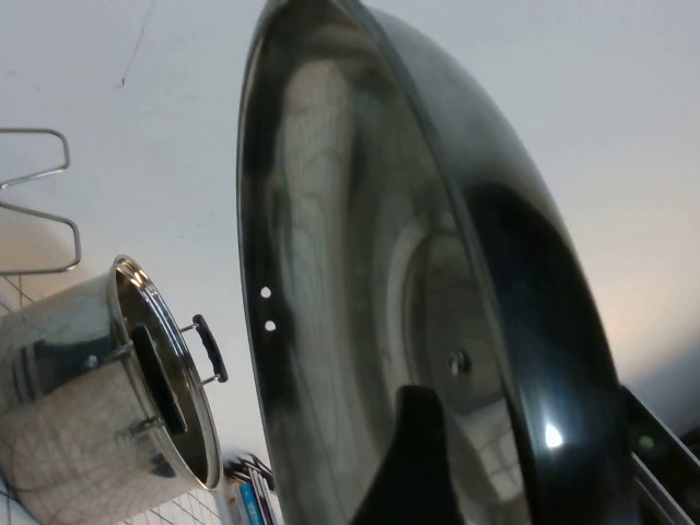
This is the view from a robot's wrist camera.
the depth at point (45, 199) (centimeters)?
69.0 cm
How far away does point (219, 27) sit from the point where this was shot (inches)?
23.5 in
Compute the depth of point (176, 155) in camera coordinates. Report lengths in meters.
0.707 m
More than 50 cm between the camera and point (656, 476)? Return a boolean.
false
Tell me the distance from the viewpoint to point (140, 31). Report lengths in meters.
0.577 m
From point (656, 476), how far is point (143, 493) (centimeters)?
44.2 cm
